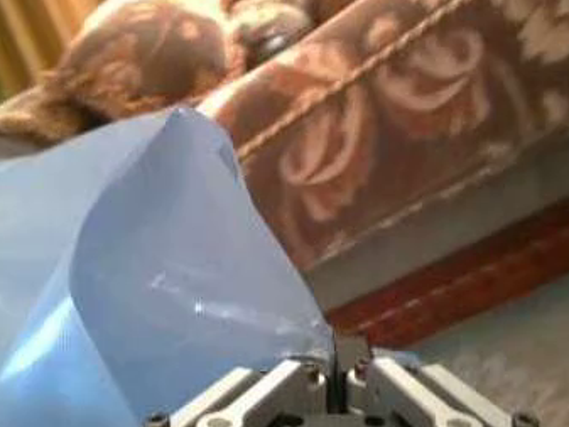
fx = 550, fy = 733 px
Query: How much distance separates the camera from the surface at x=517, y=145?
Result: 0.690 m
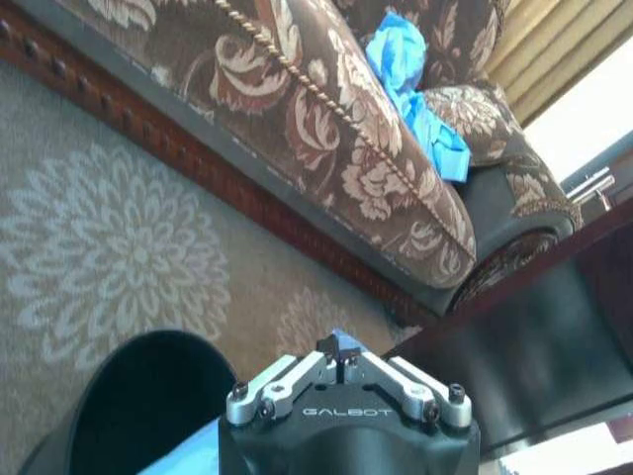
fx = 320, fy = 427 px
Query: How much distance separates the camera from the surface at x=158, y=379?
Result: 0.489 m
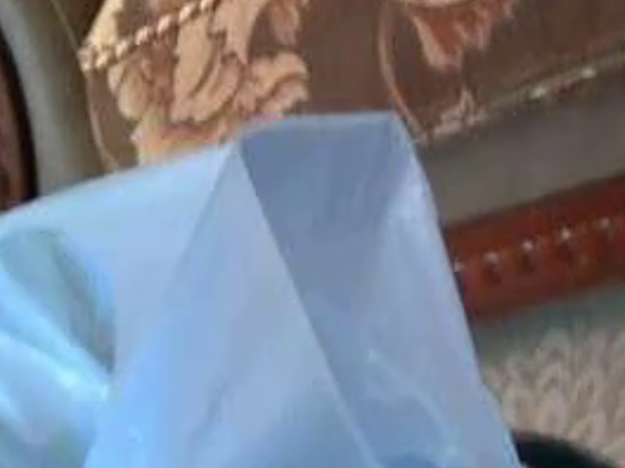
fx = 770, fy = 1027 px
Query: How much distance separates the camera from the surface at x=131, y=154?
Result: 0.785 m
